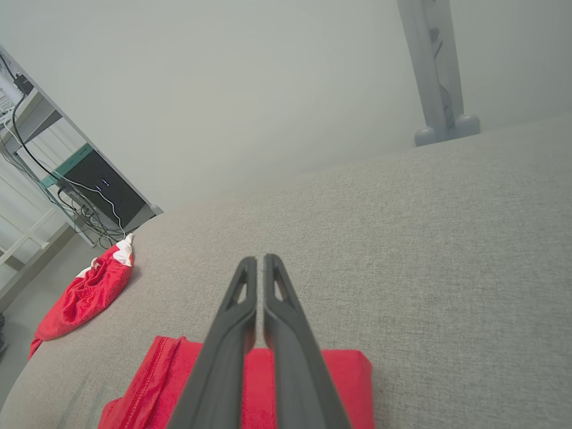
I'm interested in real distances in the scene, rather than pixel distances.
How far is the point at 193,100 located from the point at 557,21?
0.674 meters

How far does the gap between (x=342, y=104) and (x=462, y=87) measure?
0.208 metres

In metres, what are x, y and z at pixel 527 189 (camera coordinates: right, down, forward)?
(0.188, -0.019, 0.243)

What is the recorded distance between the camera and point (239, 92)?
67.4cm

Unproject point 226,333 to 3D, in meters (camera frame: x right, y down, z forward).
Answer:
(-0.014, 0.028, 0.067)

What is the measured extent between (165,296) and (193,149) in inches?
22.57

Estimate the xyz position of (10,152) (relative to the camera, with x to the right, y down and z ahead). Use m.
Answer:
(-1.247, -0.288, 1.209)

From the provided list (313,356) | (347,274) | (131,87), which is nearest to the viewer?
(313,356)

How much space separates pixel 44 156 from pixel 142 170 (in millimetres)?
1628

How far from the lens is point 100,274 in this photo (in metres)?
0.509

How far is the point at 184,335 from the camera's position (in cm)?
26.4

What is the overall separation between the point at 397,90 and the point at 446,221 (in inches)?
16.17

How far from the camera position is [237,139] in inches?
30.05

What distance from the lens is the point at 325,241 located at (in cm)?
29.8

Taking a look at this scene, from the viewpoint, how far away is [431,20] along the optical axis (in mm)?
503

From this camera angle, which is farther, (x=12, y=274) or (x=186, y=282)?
(x=12, y=274)

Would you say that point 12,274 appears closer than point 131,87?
No

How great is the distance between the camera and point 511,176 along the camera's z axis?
0.861 ft

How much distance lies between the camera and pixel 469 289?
0.656 ft

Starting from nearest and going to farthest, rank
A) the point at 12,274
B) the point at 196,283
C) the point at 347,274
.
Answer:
the point at 347,274 → the point at 196,283 → the point at 12,274

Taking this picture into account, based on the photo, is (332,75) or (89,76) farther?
(89,76)

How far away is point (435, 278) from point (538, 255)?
6.2 centimetres

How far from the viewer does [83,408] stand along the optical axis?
0.288 meters
